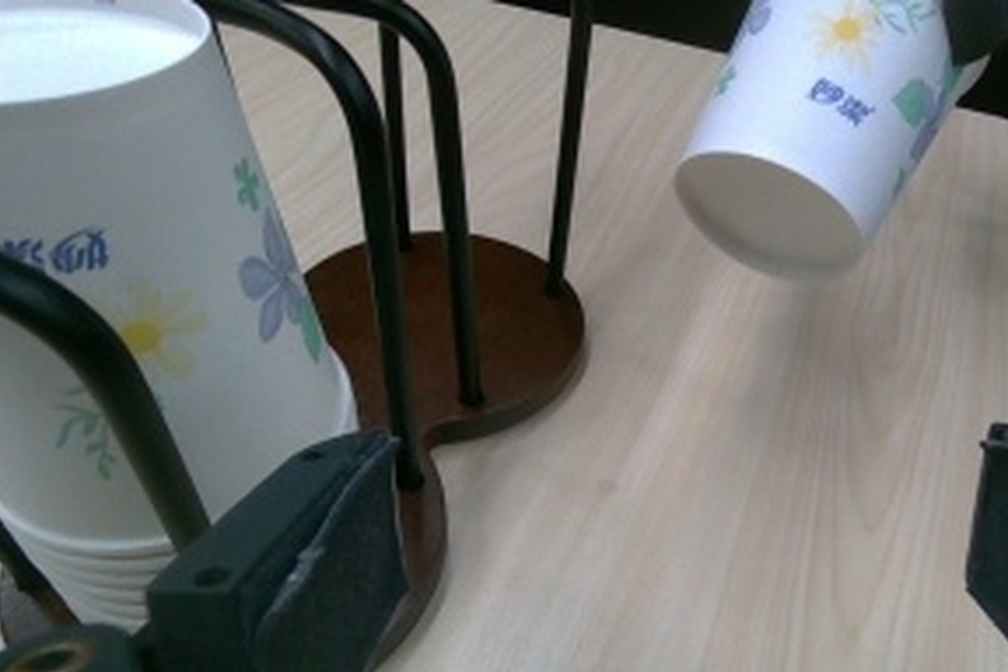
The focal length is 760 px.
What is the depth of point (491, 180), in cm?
36.2
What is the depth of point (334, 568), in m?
0.078
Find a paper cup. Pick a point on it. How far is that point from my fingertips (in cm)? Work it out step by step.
Where the fingertips would meet: at (678, 471), depth ≈ 11.4 cm
Paper cup: at (841, 82), depth ≈ 17.5 cm
Ahead = object depth − fingertip depth = 17.5 − 11.4 = 6.1 cm
Right of the fingertips ≈ 4.3 cm
Down from the fingertips ≈ -8.6 cm
Distance = √(ahead² + right² + down²) = √(6.1² + 4.3² + (-8.6)²) = 11.4 cm
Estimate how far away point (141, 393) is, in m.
0.101
